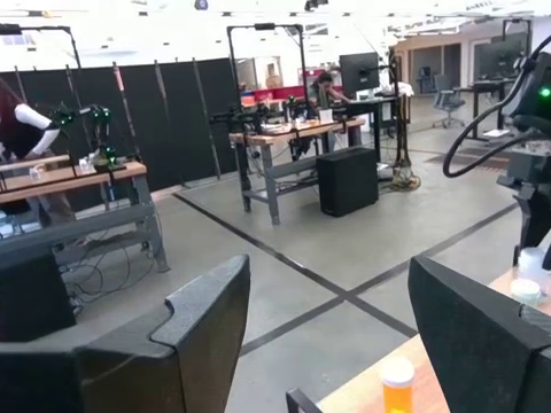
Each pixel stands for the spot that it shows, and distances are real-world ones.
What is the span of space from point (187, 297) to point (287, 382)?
1.824m

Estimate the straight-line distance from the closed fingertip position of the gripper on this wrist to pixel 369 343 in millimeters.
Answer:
1961

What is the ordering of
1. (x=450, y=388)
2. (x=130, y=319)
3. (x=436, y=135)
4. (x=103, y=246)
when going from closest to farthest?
(x=450, y=388) < (x=130, y=319) < (x=103, y=246) < (x=436, y=135)

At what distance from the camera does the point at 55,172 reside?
2613 mm

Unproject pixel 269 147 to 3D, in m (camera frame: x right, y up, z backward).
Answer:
(-0.053, 0.551, -3.492)

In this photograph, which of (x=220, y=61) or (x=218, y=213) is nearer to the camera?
(x=218, y=213)

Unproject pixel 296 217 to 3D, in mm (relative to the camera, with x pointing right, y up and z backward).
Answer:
(220, -110, -3754)

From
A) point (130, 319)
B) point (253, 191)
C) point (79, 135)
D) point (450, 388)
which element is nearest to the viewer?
point (450, 388)

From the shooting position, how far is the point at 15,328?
92.37 inches

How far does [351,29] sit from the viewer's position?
5.105 meters

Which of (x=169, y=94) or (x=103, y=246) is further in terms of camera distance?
(x=169, y=94)

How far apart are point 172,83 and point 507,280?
4982 millimetres

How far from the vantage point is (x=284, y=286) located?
2545 mm

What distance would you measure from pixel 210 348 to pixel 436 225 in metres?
3.374

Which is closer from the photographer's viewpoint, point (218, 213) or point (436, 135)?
point (218, 213)

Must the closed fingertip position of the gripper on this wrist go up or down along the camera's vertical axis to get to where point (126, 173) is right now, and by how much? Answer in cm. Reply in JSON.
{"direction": "up", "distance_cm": 24.4}

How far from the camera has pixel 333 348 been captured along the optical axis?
188.8 cm

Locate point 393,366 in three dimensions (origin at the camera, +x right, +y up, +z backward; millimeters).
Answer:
(95, -129, -292)

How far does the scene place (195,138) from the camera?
514.6 cm

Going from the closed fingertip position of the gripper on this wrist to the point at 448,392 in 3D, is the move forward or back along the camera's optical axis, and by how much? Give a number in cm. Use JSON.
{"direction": "back", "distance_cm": 2.6}

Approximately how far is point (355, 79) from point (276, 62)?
3.476 ft

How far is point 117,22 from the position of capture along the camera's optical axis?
454.5 centimetres

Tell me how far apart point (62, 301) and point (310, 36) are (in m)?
4.337

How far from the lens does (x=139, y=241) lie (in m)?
2.996

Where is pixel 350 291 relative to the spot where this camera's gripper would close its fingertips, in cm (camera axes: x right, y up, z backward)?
(46.8, -53.1, -225.6)

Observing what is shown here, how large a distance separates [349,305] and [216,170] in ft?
11.689

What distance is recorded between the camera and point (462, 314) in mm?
76
